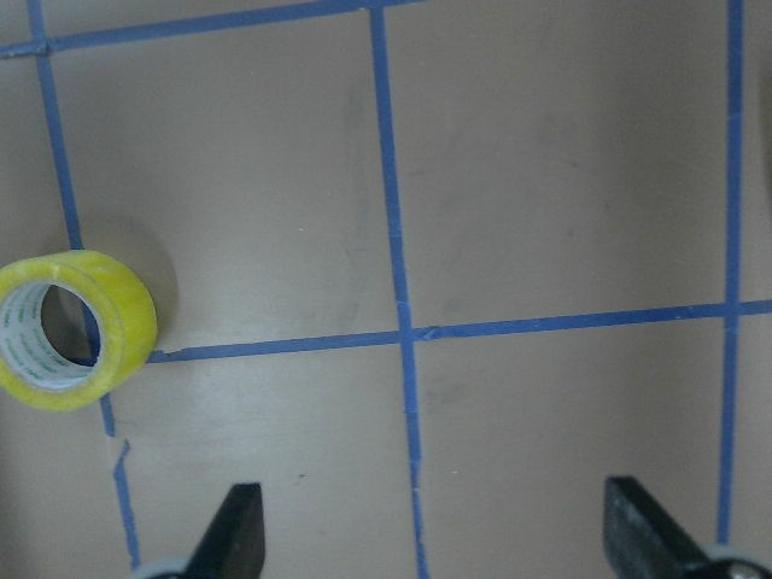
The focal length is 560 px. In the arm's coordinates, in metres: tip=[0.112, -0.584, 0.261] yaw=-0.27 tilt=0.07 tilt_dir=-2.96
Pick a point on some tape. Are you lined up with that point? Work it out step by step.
Tape: pixel (39, 376)
Spot straight below the gripper: (429, 323)
Gap right in the image ≈ -0.286 m
Gap up in the image ≈ -0.034 m
Image right, in the arm's axes = (cos(yaw), sin(yaw)) = (cos(-0.27), sin(-0.27)) = (0.964, -0.267)
Image up, in the arm's axes = (-sin(yaw), cos(yaw)) = (0.267, 0.964)
Move = gap right · image right + gap up · image up = -0.286 · (0.964, -0.267) + (-0.034) · (0.267, 0.964) = (-0.285, 0.044) m
Target = tip + move = (0.112, -0.584) + (-0.285, 0.044) = (-0.173, -0.540) m
Length of the move = √((-0.285)² + 0.044²) = 0.288 m
Lined up (within 0.02 m)? 0.288 ≥ 0.02, so no
